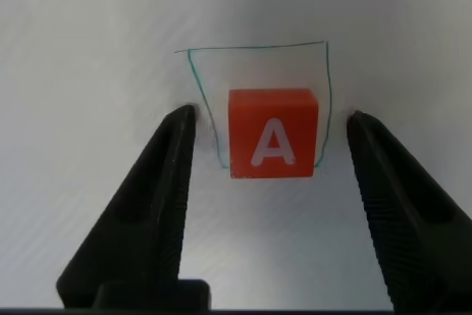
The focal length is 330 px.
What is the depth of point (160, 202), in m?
0.083
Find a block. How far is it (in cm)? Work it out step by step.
Location: (272, 134)
Edge pixels: (273, 89), (273, 177)
Size in pixels = 177 - 89 = 88 px
Actual size ≈ 3.1 cm
Depth = focal length · actual size / size in pixels = 330 · 3.1 / 88 = 11.6 cm
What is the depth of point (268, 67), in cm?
11.5
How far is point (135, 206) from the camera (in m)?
0.085
